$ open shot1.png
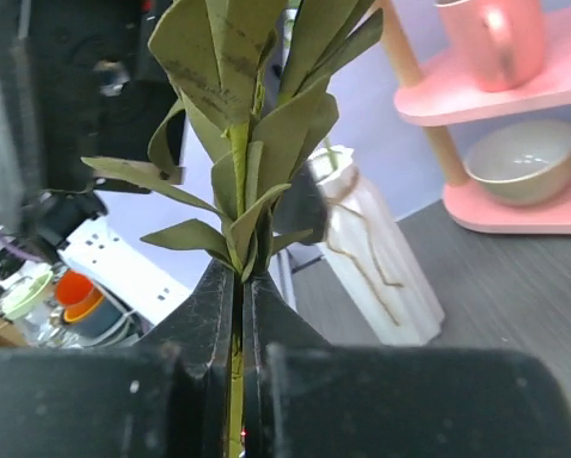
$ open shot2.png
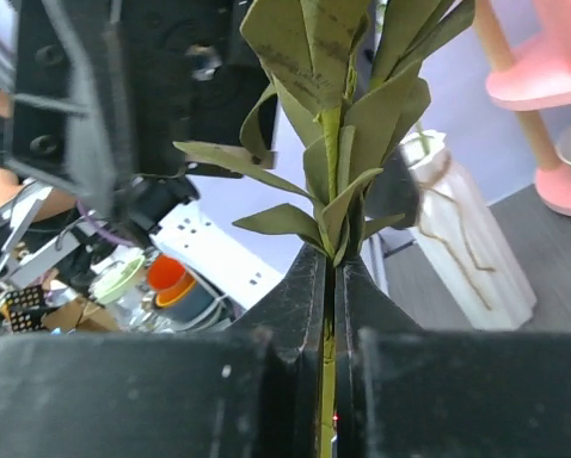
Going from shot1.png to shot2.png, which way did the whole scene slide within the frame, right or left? right
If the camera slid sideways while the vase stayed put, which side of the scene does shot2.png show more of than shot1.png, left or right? left
